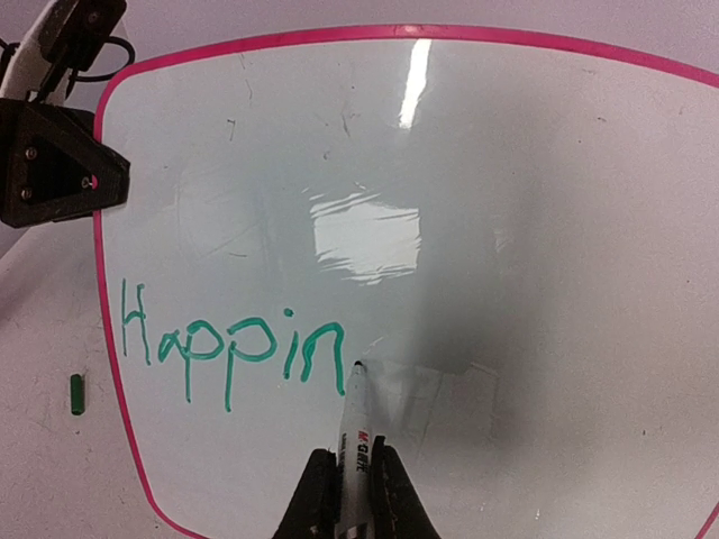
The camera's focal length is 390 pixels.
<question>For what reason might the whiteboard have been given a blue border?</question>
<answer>The border of the whiteboard is pink rather than blue, so the question does not match the photo.</answer>
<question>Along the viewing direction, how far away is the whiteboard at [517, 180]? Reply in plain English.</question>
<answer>It's roughly 12.3 cm from the lens.</answer>
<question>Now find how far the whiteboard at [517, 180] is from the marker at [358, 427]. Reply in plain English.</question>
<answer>Looks like 9.5 cm.</answer>
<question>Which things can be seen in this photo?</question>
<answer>The photo shows a whiteboard with green handwriting, a marker held by a black gripper, a small green cylindrical object, and part of a black mechanical device at the upper left.</answer>
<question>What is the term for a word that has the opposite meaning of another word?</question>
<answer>A word that has the opposite meaning of another word is called an antonym.</answer>
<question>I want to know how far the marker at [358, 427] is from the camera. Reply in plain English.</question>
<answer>Roughly 10.0 cm.</answer>
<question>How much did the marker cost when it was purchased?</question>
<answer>The price of the marker cannot be determined from the photo.</answer>
